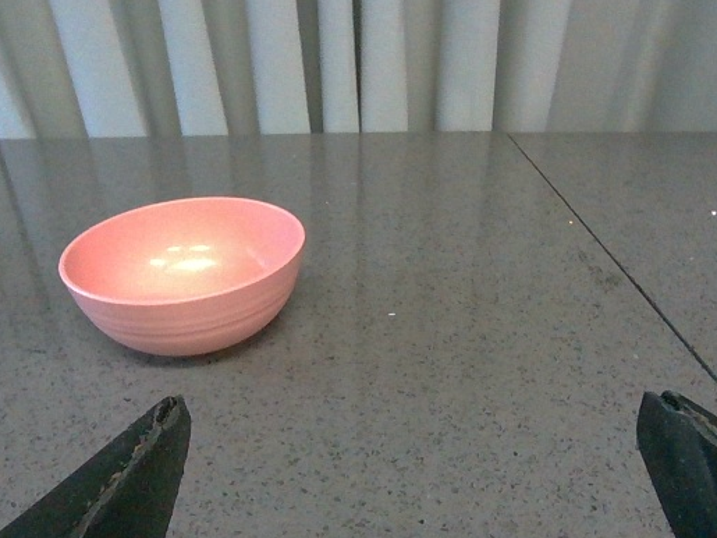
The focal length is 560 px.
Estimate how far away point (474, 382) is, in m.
0.293
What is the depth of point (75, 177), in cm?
58.9
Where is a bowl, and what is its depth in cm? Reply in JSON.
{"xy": [185, 278], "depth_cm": 37.7}
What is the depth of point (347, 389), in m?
0.290
